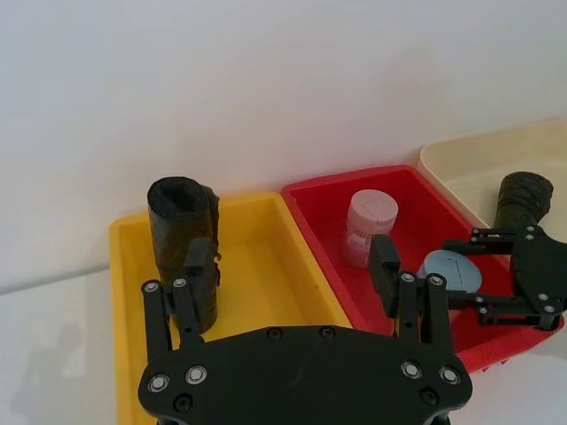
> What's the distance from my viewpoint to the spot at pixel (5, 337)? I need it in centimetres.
33.9 cm
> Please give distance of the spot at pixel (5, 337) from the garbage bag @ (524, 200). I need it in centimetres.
63.8 cm
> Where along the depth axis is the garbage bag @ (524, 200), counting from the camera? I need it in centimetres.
51.2 cm
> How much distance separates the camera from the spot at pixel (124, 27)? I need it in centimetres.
26.3 cm
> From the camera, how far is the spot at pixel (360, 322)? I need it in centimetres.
30.8 cm
